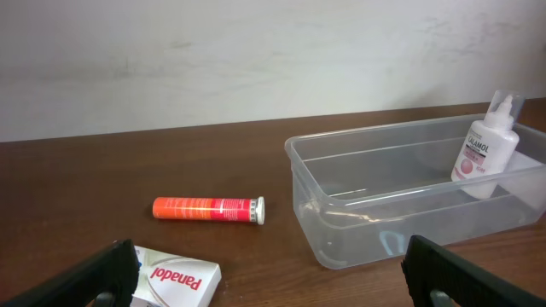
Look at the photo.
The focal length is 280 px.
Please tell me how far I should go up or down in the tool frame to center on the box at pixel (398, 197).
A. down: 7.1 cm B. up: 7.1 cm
A
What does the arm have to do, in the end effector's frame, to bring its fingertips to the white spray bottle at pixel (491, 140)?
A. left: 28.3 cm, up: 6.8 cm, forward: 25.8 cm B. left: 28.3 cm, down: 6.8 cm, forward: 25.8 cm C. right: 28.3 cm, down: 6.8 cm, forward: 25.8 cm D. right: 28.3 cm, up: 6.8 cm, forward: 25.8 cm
C
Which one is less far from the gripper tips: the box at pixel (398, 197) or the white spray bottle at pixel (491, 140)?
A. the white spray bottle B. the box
B
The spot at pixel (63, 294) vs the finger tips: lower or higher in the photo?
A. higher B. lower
B
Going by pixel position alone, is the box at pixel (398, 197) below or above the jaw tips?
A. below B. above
B
